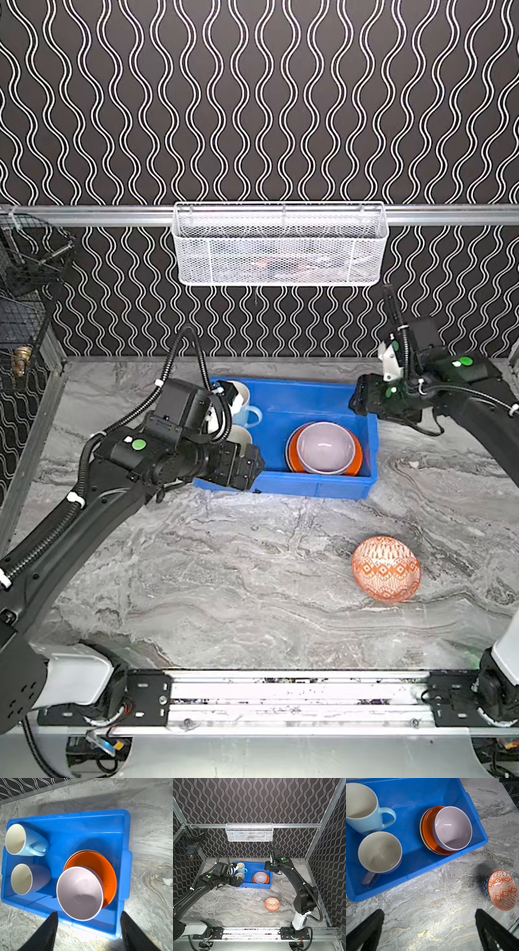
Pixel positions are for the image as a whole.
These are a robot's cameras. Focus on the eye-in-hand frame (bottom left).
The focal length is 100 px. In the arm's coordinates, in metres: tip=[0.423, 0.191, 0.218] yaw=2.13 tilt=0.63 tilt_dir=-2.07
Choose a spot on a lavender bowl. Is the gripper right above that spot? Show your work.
Lavender bowl: pixel (81, 893)
Spot straight below the gripper: (109, 887)
Gap right in the picture ≈ -0.077 m
Gap up in the picture ≈ -0.019 m
Picture right, in the arm's axes = (cos(yaw), sin(yaw)) = (cos(2.13), sin(2.13)) = (-0.531, 0.848)
Picture up, in the arm's axes = (-sin(yaw), cos(yaw)) = (-0.848, -0.531)
Move = gap right × picture right + gap up × picture up = -0.077 × (-0.531, 0.848) + (-0.019) × (-0.848, -0.531) = (0.057, -0.055) m
New position = tip + move = (0.423, 0.191) + (0.057, -0.055) = (0.480, 0.136) m
Distance to move = √(0.057² + (-0.055)²) = 0.079 m
Lined up (within 0.02 m)? 0.079 ≥ 0.02, so no
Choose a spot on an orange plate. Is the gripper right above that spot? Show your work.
Orange plate: pixel (106, 870)
Spot straight below the gripper: (109, 887)
Gap right in the picture ≈ -0.006 m
Gap up in the picture ≈ 0.041 m
Picture right, in the arm's axes = (cos(yaw), sin(yaw)) = (cos(2.13), sin(2.13)) = (-0.531, 0.848)
Picture up, in the arm's axes = (-sin(yaw), cos(yaw)) = (-0.848, -0.531)
Move = gap right × picture right + gap up × picture up = -0.006 × (-0.531, 0.848) + 0.041 × (-0.848, -0.531) = (-0.032, -0.027) m
New position = tip + move = (0.423, 0.191) + (-0.032, -0.027) = (0.391, 0.164) m
Distance to move = √((-0.032)² + (-0.027)²) = 0.042 m
Lined up (within 0.02 m)? 0.042 ≥ 0.02, so no
